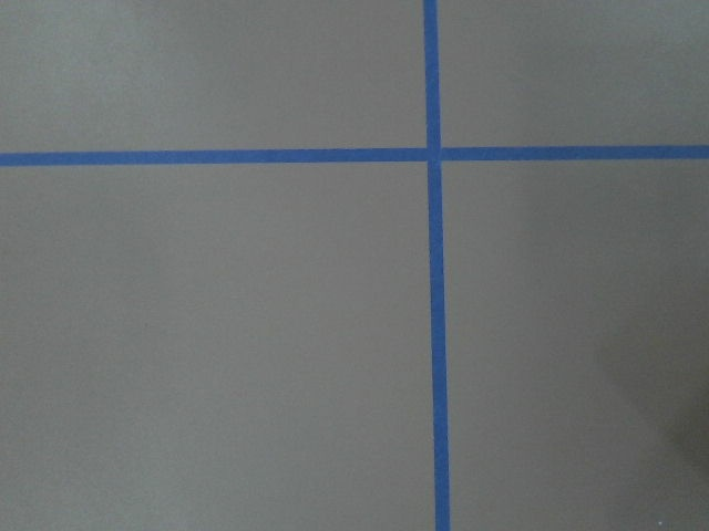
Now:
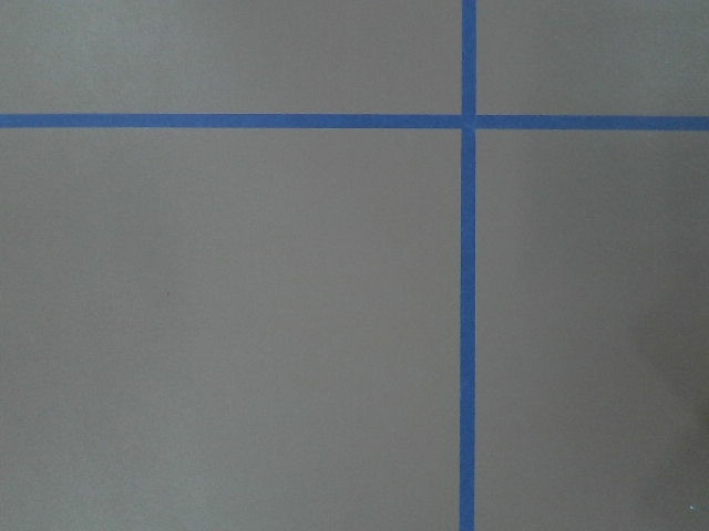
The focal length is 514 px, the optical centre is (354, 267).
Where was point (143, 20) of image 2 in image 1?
[117, 61]
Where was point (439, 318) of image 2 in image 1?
[410, 344]
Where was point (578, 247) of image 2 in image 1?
[543, 272]
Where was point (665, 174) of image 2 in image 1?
[623, 200]
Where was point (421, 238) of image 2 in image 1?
[391, 267]
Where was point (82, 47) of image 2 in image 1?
[57, 88]
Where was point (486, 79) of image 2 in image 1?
[450, 113]
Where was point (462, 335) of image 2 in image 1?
[433, 361]
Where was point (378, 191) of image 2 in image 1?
[348, 223]
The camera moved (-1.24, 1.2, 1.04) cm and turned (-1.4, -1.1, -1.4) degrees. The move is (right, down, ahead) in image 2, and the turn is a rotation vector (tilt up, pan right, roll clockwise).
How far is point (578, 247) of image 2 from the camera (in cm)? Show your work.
Match in image 1: (543, 272)
Lens distortion: small
Without the rotation = (543, 272) rotated by (1.4, 1.1, 1.4) degrees = (554, 264)
Shift in x = 554 - 578 = -24 px
Pixels from centre = 554 - 354 = 200 px
Depth = (focal length * move right - pixels from centre * move ahead) / shift = (514 * (-1.24) - 200 * 1.04) / (-24) = (-637.36 - 208) / (-24) = -845.36 / (-24) = 35.2 cm
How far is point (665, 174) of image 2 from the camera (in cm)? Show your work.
Match in image 1: (623, 200)
Lens distortion: small
Without the rotation = (623, 200) rotated by (1.4, 1.1, 1.4) degrees = (638, 193)
Shift in x = 638 - 665 = -27 px
Pixels from centre = 638 - 354 = 284 px
Depth = (focal length * move right - pixels from centre * move ahead) / shift = (514 * (-1.24) - 284 * 1.04) / (-27) = (-637.36 - 295.36) / (-27) = -932.72 / (-27) = 34.5 cm
